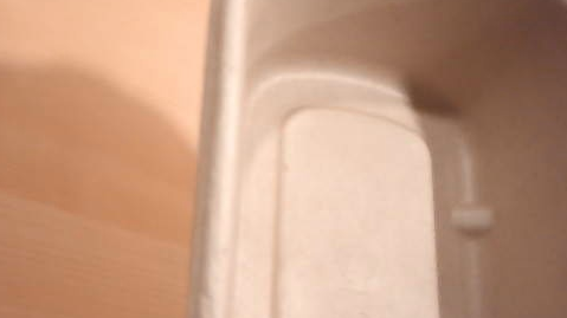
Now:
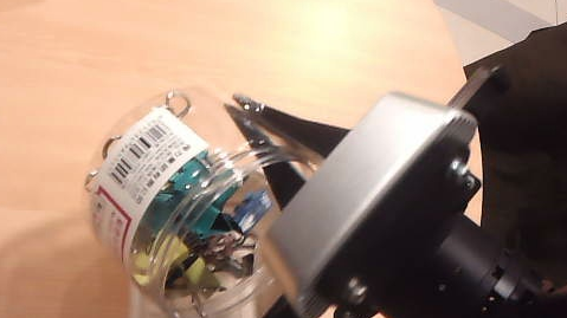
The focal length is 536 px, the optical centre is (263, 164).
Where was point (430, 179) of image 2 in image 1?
moved
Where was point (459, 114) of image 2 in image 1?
moved
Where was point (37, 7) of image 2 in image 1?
out of view
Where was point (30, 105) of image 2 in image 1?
out of view
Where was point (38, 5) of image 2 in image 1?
out of view
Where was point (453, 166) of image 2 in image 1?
moved
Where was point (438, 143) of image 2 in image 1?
moved
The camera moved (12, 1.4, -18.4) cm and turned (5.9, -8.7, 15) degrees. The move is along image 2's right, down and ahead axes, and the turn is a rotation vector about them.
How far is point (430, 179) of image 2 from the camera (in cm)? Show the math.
Same point in image 1: it moved, so can't triangulate
Depth by eye ~ 14.3 cm
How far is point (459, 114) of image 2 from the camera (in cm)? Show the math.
Same point in image 1: it moved, so can't triangulate
Depth by eye ~ 14.7 cm
